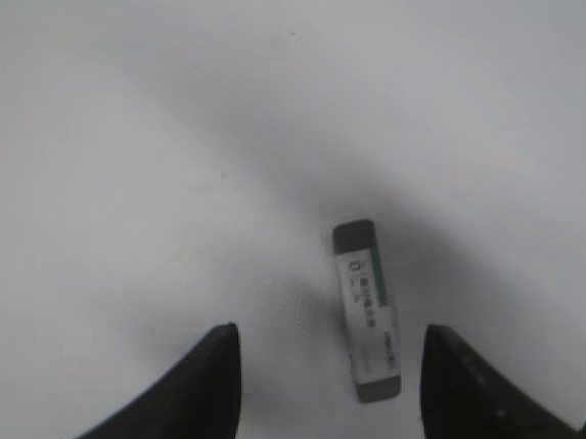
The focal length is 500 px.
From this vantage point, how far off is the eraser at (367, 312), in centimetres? 17.5
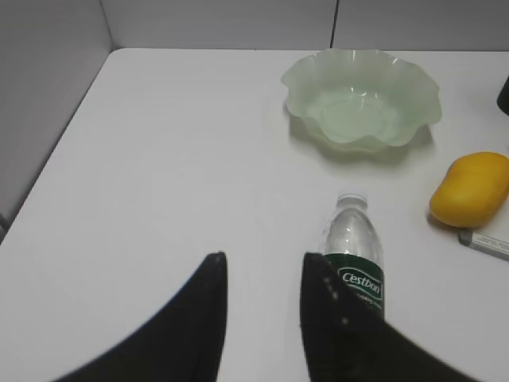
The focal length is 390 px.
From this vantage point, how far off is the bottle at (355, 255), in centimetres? 35.2
